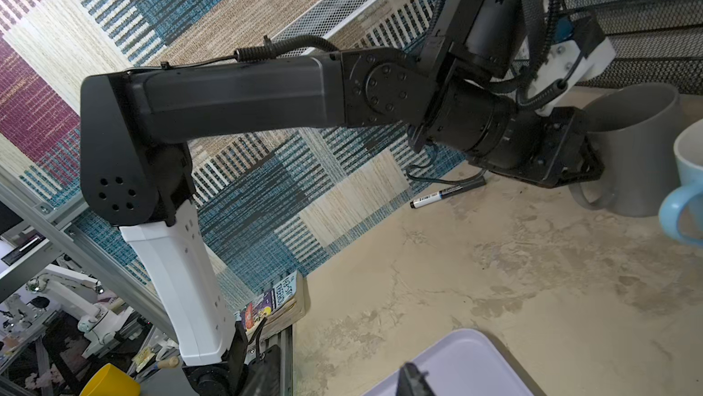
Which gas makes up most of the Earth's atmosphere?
Nitrogen
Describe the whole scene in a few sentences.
A black and white robot arm reaches over a beige, marbled tabletop towards a grey mug, with a light blue and white mug beside it. A marker pen and part of a pale tray are also on the table. Behind the arm is a patterned surface in blue, cream and maroon, and a cluttered work area shows in the lower left.
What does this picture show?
It shows a robot arm stretched over a beige table with mugs, a marker pen and a pale tray on it.
pointing at the grey mug at (641, 148): required horizontal and vertical move
301 mm to the right; 2 mm up.
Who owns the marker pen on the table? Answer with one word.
Unknown
